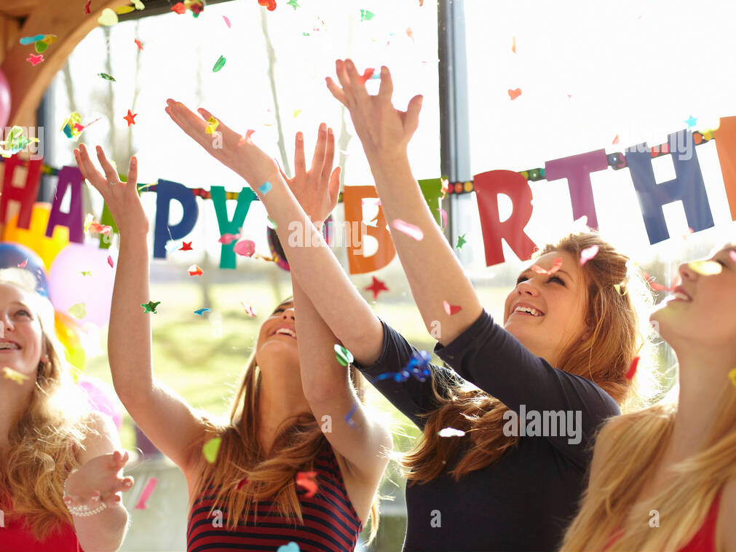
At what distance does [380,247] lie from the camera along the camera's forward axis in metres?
1.91

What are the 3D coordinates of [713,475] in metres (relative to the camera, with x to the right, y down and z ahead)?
(0.48, 0.28, 1.17)

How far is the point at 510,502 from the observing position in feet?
4.44

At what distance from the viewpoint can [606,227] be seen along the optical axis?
1973 mm

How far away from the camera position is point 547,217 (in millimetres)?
2002

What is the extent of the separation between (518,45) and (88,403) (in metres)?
1.39

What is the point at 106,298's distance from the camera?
2.18 m

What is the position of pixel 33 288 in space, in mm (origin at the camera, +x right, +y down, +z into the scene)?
(-842, 32, 2038)

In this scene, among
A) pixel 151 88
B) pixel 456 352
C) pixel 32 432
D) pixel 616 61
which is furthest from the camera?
pixel 151 88

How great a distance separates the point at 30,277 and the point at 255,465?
2.88ft

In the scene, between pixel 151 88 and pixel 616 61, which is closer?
pixel 616 61

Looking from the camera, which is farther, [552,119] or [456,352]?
[552,119]

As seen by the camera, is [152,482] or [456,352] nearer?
[456,352]

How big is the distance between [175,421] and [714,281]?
102cm

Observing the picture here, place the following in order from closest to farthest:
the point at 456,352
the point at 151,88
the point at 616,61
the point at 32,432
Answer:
the point at 456,352 < the point at 32,432 < the point at 616,61 < the point at 151,88

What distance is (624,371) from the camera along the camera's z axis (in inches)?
58.2

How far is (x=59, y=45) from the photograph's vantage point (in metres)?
2.46

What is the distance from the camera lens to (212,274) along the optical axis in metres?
2.69

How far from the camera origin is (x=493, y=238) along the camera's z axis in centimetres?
181

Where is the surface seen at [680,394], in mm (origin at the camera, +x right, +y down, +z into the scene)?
(486, 184, 1313)

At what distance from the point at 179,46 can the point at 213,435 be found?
141 centimetres

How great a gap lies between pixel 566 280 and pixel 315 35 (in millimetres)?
1247

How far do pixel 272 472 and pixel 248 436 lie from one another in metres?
0.14
